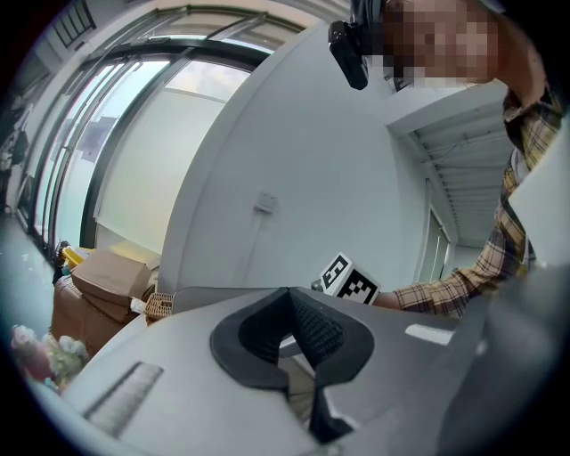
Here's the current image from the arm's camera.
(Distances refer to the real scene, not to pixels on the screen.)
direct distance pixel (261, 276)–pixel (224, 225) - 29.0 centimetres
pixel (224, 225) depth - 55.2 centimetres
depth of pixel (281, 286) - 64.8 centimetres
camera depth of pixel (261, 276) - 61.3 centimetres
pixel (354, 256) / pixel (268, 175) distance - 72.1 centimetres
